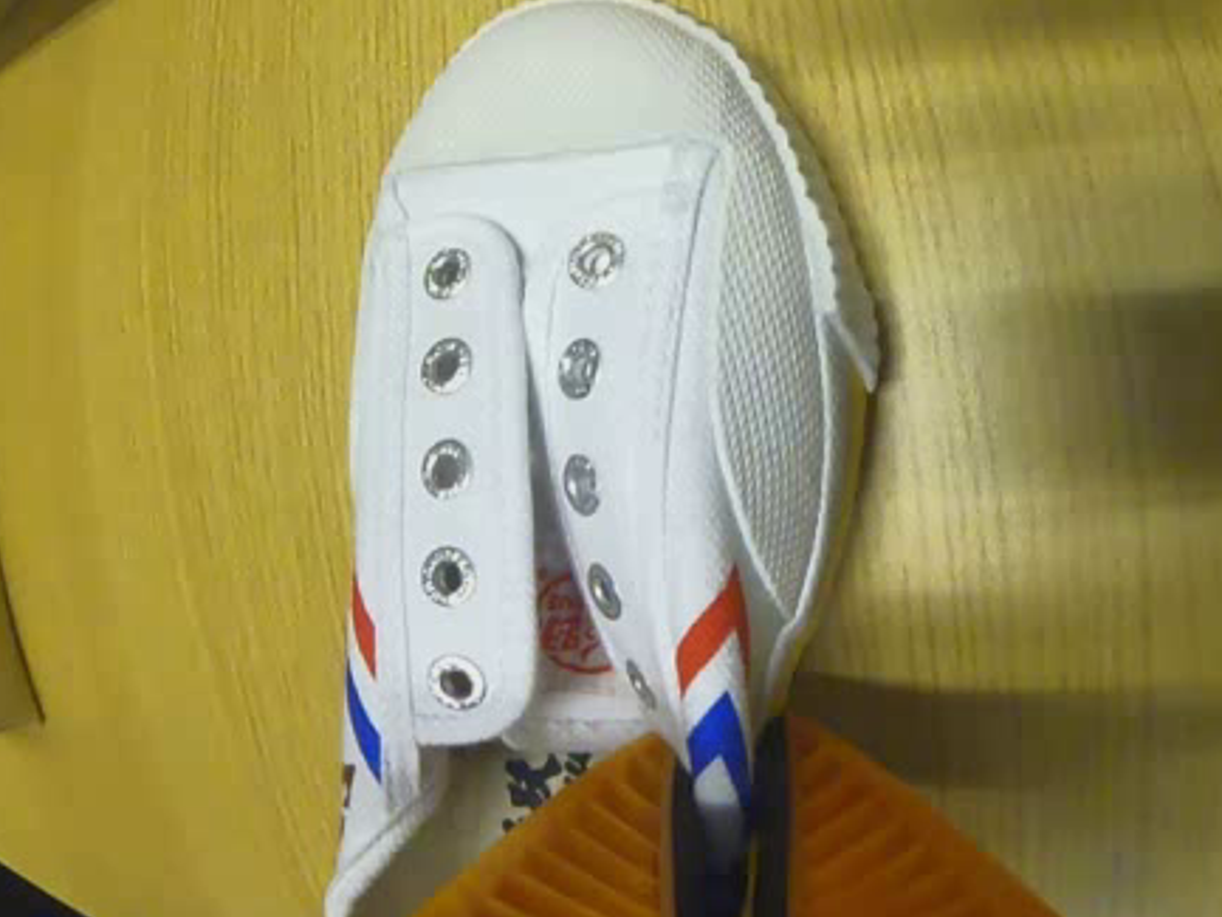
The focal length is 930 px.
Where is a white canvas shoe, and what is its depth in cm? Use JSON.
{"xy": [611, 308], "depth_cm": 13.7}
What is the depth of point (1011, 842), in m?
0.171
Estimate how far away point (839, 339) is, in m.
0.147
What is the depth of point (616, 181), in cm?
14.4
